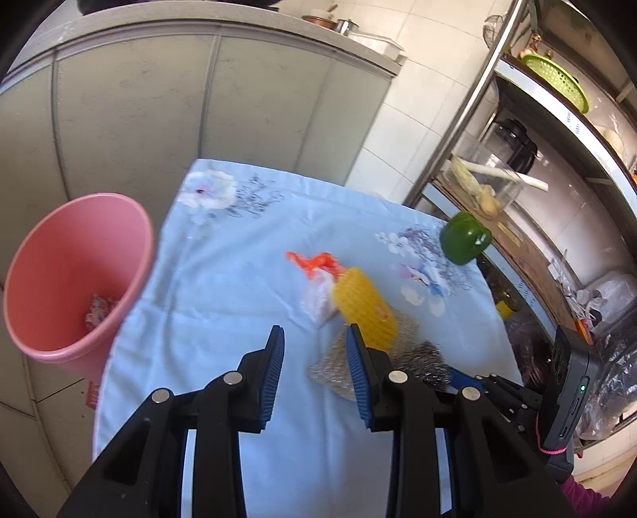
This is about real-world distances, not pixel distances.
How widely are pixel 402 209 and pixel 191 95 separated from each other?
1.823 ft

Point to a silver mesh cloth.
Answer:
(335, 371)

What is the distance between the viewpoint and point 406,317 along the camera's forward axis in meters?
0.268

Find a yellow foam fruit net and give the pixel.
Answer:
[364, 307]

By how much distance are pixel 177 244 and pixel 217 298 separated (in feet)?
0.255

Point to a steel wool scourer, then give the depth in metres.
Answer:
(422, 359), 0.205 metres

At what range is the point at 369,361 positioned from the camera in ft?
0.290

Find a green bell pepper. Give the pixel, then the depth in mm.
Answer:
(464, 239), 347 mm

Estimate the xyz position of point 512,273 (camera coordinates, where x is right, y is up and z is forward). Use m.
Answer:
(0.464, -0.007, 0.446)

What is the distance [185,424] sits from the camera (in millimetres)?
62

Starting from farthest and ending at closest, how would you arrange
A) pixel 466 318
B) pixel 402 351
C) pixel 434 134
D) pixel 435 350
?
pixel 434 134 → pixel 466 318 → pixel 402 351 → pixel 435 350

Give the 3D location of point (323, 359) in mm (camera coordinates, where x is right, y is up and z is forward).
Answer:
(6, -78, 208)

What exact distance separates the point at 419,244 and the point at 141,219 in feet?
1.313

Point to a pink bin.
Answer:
(76,275)

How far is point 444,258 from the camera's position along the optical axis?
0.384 m

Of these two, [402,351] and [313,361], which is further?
[402,351]

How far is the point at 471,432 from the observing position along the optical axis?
0.156ft

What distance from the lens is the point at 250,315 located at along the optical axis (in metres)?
0.213

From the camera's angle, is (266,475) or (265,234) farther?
(265,234)

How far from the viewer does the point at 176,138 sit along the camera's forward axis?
1.609 feet

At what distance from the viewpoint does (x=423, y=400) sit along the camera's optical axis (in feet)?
0.209

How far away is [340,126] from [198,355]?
3.154ft

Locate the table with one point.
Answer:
[223,279]
